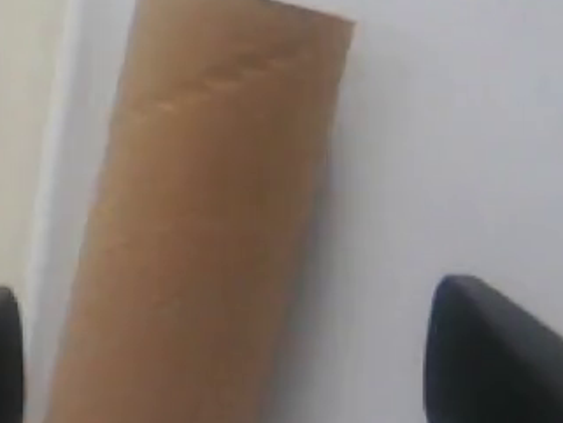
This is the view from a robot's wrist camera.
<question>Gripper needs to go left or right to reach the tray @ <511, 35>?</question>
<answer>Right.</answer>
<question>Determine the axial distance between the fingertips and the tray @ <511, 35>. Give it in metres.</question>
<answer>About 0.094 m.</answer>
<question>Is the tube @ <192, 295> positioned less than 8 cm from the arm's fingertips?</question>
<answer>Yep.</answer>
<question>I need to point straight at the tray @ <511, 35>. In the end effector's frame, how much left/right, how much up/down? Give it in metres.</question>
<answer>0.064 m right / 0.027 m up.</answer>
